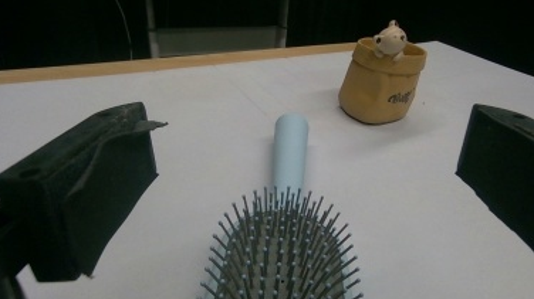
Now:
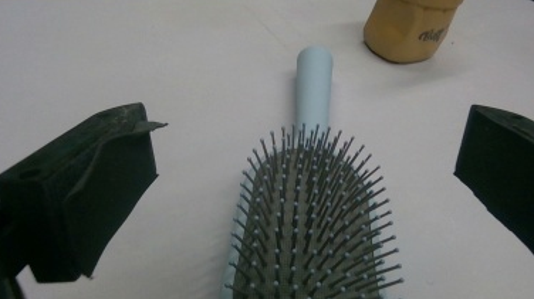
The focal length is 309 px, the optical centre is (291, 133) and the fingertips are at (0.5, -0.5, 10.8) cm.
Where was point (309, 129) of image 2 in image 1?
[280, 191]
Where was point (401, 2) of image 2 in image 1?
[368, 70]
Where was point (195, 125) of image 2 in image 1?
[173, 191]
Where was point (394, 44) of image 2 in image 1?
[366, 107]
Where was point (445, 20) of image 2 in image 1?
[410, 84]
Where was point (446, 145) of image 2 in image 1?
[421, 199]
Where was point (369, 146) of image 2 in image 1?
[341, 205]
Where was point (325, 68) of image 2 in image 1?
[301, 133]
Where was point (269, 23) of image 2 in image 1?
[250, 94]
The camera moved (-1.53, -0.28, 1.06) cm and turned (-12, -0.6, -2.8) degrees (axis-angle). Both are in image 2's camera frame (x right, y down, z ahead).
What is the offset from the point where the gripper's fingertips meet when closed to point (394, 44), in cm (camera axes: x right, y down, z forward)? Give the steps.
Same point in image 1: (366, 107)
Lens distortion: small
Corrected for the turn = (366, 107) rotated by (12, 0.6, 2.8) degrees = (375, 44)
Shift in x = 375 − 394 = -19 px
Pixels from centre = 375 − 291 = 84 px
Depth = (focal length × move right − pixels from centre × move ahead) / shift = (309 × (-1.53) − 84 × 1.06) / (-19) = (-472.77 − 89.04) / (-19) = -561.81 / (-19) = 29.6 cm
Right of the camera = (x − centre x) × depth / focal length = (394 − 291) × 29.6 / 309 = 9.9 cm
Down from the camera = (y − centre y) × depth / focal length = (44 − 133) × 29.6 / 309 = -8.5 cm
From the fingertips = (right, down, depth) − fingertips = (9.9, -8.5, 29.6) − (0.5, -0.5, 10.8) = (9.4, -8.0, 18.8) cm
Would closing now pinch that exact spot? no
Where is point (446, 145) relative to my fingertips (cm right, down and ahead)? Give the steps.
Same point in image 1: (421, 199)
Lens distortion: small
Corrected for the turn = (421, 199) rotated by (12, 0.6, 2.8) degrees = (420, 140)
Shift in x = 420 − 446 = -26 px
Pixels from centre = 420 − 291 = 129 px
Depth = (focal length × move right − pixels from centre × move ahead) / shift = (309 × (-1.53) − 129 × 1.06) / (-26) = (-472.77 − 136.74) / (-26) = -609.51 / (-26) = 23.4 cm
Right of the camera = (x − centre x) × depth / focal length = (446 − 291) × 23.4 / 309 = 11.7 cm
Down from the camera = (y − centre y) × depth / focal length = (145 − 133) × 23.4 / 309 = 0.9 cm
From the fingertips = (right, down, depth) − fingertips = (11.7, 0.9, 23.4) − (0.5, -0.5, 10.8) = (11.2, 1.4, 12.6) cm
Would closing now pinch that exact spot? no
